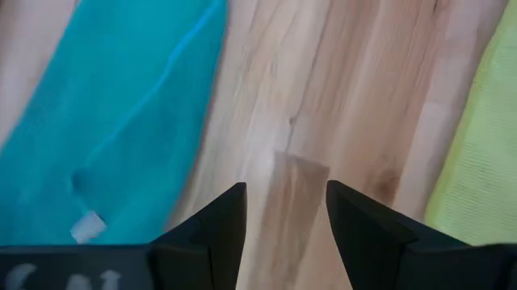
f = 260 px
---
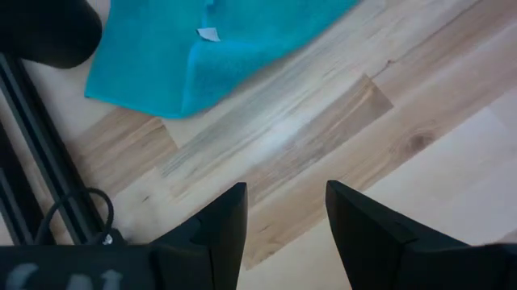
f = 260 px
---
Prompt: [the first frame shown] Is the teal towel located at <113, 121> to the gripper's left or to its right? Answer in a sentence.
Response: To grasp the teal towel located at <113, 121>, the jaws have to slide left.

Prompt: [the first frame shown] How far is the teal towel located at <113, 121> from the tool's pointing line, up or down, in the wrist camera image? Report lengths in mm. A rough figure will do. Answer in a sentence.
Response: Seen from the wrist camera, the teal towel located at <113, 121> sits off the gripper axis vertically, at 3 mm up.

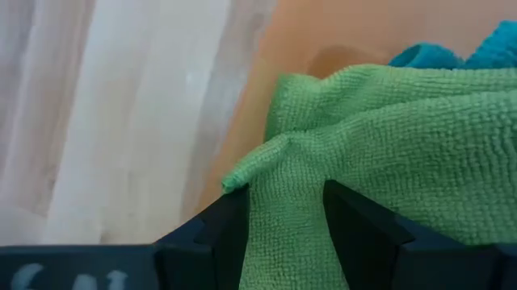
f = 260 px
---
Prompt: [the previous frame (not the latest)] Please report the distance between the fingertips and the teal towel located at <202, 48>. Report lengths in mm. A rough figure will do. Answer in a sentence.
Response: The gap between the jaw tips and the teal towel located at <202, 48> is about 171 mm.

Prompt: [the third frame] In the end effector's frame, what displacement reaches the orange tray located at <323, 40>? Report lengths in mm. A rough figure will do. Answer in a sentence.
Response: Relative to the gripper's fingertips, the orange tray located at <323, 40> is positioned 24 mm right, 62 mm up and 59 mm forward.

